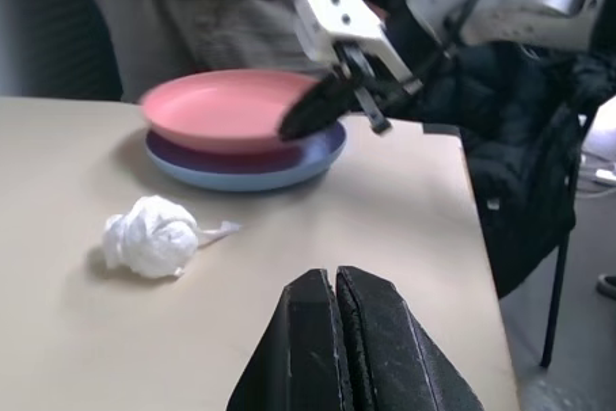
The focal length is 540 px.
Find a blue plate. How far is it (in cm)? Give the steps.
Position in the image: (232, 174)
Opposite edges: (156, 164), (339, 156)
Span in the image = √((339 − 156)² + (164 − 156)²) = 183 px
Physical span ≈ 15.5 cm
Distance from the camera = focal length × physical span / span in the image = 540 × 15.5 / 183 = 45.7 cm
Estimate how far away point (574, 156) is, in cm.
105.6
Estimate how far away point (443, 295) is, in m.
0.340
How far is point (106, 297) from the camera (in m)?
0.337
